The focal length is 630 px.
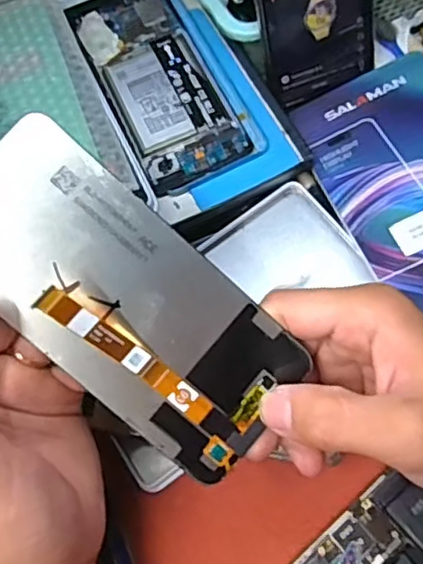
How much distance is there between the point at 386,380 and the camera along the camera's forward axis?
10.23 inches

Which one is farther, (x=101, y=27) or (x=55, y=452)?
(x=101, y=27)

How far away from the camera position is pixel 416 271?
330mm

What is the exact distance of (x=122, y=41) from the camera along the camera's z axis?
41.8 centimetres

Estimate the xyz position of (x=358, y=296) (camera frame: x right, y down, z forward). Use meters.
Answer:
(0.062, 0.006, 0.265)

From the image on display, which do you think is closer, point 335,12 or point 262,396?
point 262,396

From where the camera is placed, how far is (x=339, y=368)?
29.0 centimetres

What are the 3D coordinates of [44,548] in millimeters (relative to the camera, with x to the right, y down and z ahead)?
(-60, 94, 232)

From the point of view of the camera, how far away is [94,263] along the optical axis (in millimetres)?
249

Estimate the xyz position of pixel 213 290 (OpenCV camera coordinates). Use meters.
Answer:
(0.001, 0.003, 0.263)

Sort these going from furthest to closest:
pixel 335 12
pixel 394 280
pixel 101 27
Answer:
pixel 101 27, pixel 335 12, pixel 394 280

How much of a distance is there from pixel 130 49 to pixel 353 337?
0.861 feet

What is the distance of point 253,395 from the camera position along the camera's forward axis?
0.879 ft

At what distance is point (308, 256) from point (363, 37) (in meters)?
0.15

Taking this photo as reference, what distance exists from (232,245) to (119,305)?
15.7 centimetres

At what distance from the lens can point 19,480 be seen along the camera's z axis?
0.22m

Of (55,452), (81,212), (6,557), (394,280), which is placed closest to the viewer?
(6,557)

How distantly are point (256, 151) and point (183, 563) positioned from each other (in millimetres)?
240

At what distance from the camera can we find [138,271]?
0.25 metres

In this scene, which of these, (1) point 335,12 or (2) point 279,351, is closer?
(2) point 279,351

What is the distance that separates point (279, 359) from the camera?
0.886 ft

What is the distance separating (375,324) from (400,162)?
0.480 feet

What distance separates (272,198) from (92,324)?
0.632ft
